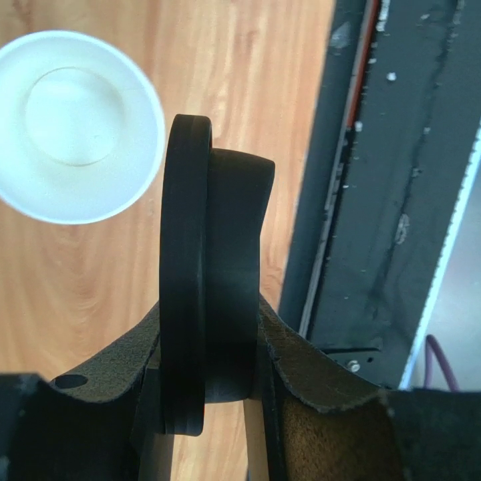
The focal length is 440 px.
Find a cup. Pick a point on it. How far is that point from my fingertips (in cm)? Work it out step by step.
Where the fingertips would meet: pixel (211, 300), depth ≈ 14.9 cm
Cup: pixel (63, 111), depth ≈ 27.6 cm
Forward = object depth - fingertip depth = 27.6 - 14.9 = 12.7 cm
Right of the fingertips ≈ -9.5 cm
Down from the fingertips ≈ -10.4 cm
Distance = √(forward² + right² + down²) = √(12.7² + (-9.5)² + (-10.4)²) = 19.0 cm
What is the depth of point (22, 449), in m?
0.04
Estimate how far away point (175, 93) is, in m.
0.30
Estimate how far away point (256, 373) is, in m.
0.10
